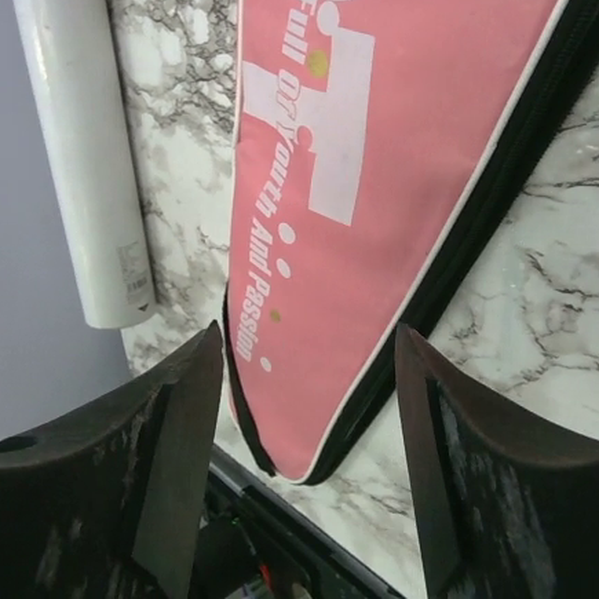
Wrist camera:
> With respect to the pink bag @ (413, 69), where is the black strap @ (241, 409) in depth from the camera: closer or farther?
farther
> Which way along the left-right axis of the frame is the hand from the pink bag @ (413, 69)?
left
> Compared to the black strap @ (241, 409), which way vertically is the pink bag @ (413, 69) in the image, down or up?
up
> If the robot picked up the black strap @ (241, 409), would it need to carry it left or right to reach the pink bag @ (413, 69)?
right
